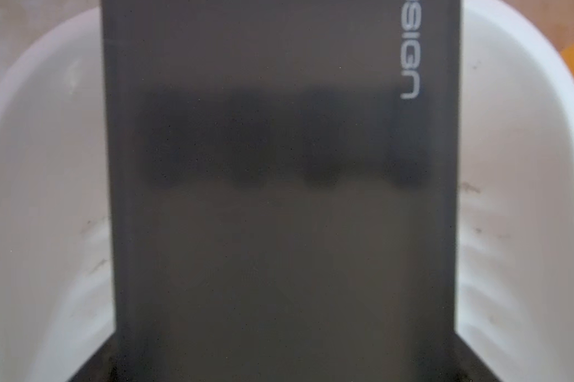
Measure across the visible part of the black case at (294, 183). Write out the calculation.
True size ≈ 6.7 cm
Edges: (110, 183), (456, 183)
Size in the image = 456 - 110 = 346 px
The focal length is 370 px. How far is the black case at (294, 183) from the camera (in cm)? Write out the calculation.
Depth = focal length · true size / size in the image = 370 · 6.7 / 346 = 7.2 cm
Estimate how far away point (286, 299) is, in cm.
7.4
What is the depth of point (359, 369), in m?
0.075
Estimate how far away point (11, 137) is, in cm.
10.2
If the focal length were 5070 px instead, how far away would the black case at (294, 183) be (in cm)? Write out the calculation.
Depth = focal length · true size / size in the image = 5070 · 6.7 / 346 = 98.2 cm
